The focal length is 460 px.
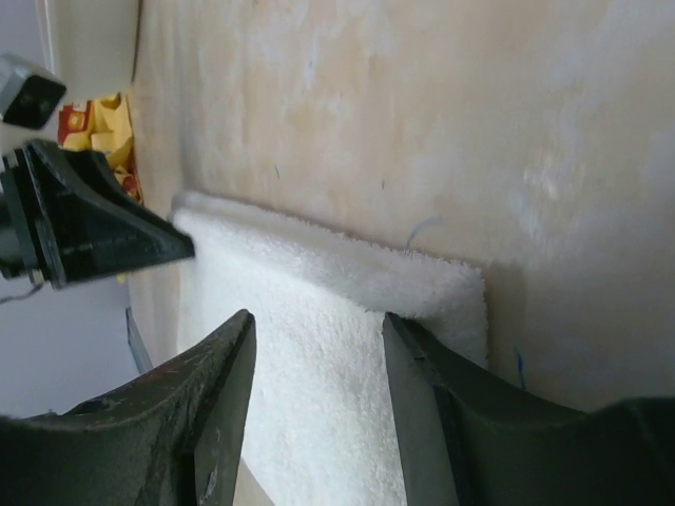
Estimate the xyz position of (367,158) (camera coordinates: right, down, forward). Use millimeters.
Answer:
(10, -33, 158)

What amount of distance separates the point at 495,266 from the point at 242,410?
0.078 metres

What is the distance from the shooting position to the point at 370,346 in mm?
151

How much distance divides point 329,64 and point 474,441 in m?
0.145

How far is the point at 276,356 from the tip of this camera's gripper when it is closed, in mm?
78

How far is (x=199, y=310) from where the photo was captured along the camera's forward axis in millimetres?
326

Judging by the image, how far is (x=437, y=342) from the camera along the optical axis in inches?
4.36

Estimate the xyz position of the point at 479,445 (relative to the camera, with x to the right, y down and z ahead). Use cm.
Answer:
(1.9, 2.6, 6.1)

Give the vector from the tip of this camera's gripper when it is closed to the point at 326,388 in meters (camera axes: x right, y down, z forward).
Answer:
(0.000, 0.032, 0.032)

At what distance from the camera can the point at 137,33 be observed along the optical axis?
453 mm

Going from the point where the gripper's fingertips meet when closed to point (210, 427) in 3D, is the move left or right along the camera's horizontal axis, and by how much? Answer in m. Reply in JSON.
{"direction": "left", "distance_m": 0.021}

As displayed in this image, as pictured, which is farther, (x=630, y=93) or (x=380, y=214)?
(x=380, y=214)

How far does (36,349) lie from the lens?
30.71 inches

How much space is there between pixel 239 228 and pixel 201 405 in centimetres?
16.4

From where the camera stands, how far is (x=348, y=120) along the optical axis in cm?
16.5

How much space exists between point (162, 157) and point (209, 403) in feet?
1.232

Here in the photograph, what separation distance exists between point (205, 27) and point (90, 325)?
27.81 inches

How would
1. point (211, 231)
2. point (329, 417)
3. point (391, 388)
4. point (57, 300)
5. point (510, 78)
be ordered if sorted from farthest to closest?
point (57, 300)
point (211, 231)
point (329, 417)
point (391, 388)
point (510, 78)

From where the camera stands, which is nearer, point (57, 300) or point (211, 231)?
point (211, 231)

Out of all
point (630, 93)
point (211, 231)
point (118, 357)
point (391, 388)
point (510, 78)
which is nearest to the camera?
point (630, 93)

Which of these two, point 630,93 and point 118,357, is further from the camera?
point 118,357

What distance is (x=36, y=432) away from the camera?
4.1 centimetres

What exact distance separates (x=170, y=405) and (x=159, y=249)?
258 millimetres

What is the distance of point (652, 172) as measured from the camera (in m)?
0.085

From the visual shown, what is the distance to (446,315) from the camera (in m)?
0.122

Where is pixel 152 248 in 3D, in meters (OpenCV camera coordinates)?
(-0.127, -0.003, 0.311)

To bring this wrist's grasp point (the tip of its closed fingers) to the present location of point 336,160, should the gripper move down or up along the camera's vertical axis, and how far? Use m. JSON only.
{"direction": "up", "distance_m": 0.057}
